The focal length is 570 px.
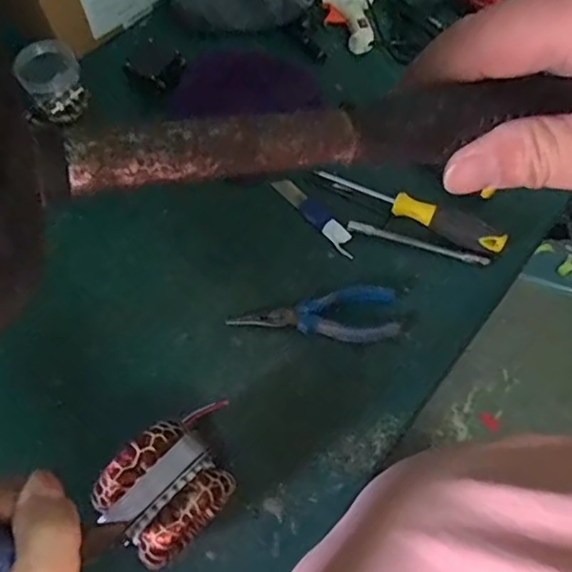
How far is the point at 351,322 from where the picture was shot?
52.8 cm

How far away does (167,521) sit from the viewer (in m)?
0.389

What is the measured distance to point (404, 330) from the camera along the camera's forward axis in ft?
1.749

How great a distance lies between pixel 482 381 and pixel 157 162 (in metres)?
1.332

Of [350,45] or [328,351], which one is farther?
[350,45]

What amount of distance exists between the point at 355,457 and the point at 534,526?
24.7cm

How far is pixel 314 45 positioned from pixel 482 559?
58.3cm

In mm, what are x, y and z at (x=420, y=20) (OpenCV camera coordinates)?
(165, -326, 696)

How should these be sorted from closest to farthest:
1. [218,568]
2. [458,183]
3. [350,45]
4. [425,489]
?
[458,183]
[425,489]
[218,568]
[350,45]

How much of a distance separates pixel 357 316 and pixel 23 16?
46.8 cm

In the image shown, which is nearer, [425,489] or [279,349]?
[425,489]

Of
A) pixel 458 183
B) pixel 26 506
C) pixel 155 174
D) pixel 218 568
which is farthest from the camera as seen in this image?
pixel 218 568

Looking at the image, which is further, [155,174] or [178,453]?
[178,453]

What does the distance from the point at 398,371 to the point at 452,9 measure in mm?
461

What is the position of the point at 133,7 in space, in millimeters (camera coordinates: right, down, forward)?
(-185, -338, 687)

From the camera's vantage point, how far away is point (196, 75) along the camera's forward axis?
630 millimetres

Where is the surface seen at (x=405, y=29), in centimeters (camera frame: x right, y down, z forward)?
(14.4, -31.1, 68.7)

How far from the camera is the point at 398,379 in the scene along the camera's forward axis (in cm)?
51.9

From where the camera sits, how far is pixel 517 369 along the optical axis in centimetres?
138.5

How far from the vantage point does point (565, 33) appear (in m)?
0.149

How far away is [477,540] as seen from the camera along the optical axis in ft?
0.839

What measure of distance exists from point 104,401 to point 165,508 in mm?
145

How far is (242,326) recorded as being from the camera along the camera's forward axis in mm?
528
